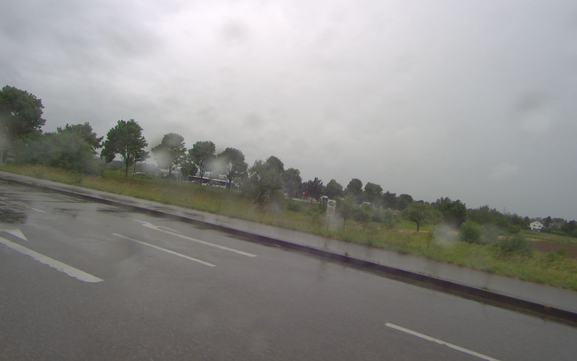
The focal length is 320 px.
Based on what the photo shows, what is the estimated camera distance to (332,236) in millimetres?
10459

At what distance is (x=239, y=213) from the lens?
43.0 ft

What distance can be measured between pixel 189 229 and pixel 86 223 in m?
2.54

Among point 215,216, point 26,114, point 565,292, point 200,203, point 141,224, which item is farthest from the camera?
point 26,114

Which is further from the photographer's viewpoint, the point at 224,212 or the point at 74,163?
the point at 74,163

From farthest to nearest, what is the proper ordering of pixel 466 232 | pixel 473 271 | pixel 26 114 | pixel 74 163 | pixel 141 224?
pixel 466 232, pixel 26 114, pixel 74 163, pixel 141 224, pixel 473 271

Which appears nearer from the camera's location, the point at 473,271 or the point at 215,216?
the point at 473,271

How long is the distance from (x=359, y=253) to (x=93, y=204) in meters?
10.4

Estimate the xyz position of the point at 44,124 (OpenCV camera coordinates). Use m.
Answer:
(-33.18, -7.36, 45.04)

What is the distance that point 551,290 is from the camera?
709cm

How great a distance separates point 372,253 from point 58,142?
44028mm

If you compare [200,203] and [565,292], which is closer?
[565,292]

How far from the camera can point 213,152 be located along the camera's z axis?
7285 cm

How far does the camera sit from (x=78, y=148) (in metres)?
41.5

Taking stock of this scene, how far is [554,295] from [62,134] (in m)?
48.1

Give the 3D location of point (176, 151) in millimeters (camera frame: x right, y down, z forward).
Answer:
(-21846, -5330, 63715)

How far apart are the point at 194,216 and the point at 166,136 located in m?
58.7

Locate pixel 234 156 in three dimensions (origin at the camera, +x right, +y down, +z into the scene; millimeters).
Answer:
(-12853, -5508, 77688)

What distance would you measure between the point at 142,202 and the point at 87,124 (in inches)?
1825

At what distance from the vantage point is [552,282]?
24.7 feet

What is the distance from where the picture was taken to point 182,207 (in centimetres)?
1365

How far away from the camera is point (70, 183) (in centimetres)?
1764

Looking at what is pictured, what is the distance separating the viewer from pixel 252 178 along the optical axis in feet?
157
